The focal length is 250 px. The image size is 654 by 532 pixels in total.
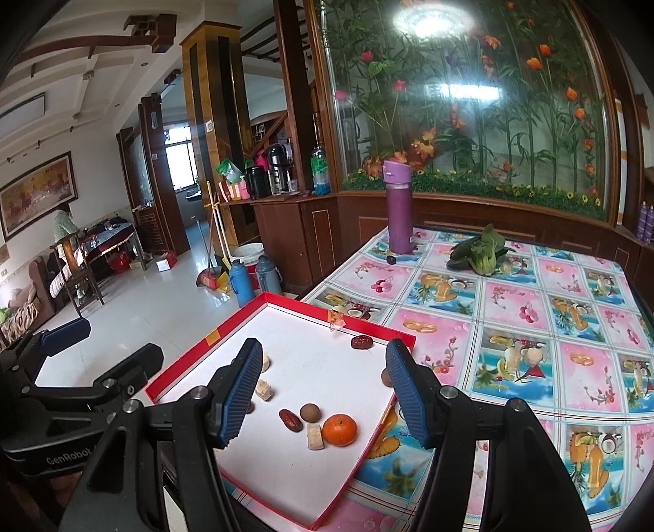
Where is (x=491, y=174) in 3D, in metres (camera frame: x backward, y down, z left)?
(-1.058, -0.548, -0.901)

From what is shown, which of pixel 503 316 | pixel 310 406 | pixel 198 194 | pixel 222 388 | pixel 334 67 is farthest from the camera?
pixel 198 194

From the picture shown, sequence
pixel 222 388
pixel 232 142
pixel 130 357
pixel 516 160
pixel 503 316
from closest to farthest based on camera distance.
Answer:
pixel 222 388, pixel 130 357, pixel 503 316, pixel 516 160, pixel 232 142

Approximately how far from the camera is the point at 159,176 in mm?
2748

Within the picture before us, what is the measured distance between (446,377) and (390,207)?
1.336 feet

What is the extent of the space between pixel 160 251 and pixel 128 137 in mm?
2263

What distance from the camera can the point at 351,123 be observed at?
4.353 feet

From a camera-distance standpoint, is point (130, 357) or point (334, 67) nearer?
point (130, 357)

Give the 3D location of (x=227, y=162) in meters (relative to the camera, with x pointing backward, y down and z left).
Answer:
(-1.718, -0.887, 0.748)

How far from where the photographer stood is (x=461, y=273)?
0.473 metres

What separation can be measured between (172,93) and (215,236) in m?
3.062

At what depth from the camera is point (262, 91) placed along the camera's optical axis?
399.0 centimetres

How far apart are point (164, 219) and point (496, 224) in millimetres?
3731

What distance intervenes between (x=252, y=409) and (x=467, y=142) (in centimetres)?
144.6

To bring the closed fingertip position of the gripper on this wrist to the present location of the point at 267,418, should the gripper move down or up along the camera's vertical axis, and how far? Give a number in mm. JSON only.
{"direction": "down", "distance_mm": 120}

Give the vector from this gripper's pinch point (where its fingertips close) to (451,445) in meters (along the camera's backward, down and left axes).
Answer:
(0.077, 0.010, -0.034)

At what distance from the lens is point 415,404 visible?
0.247ft

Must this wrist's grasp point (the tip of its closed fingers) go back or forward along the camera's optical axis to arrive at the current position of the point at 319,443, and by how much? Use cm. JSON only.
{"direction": "forward", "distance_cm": 7.1}

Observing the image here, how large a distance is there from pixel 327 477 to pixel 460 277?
1.431 ft

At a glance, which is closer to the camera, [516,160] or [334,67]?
[516,160]

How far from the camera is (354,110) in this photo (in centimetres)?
126.8

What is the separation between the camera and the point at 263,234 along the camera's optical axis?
1.802 metres

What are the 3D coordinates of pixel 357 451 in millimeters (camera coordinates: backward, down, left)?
(-202, 171, -33)

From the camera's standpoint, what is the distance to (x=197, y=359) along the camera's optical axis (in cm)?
31.3

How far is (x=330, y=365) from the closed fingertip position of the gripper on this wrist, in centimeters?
19.6

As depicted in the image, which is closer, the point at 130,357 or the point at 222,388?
the point at 222,388

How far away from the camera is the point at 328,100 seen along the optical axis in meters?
1.260
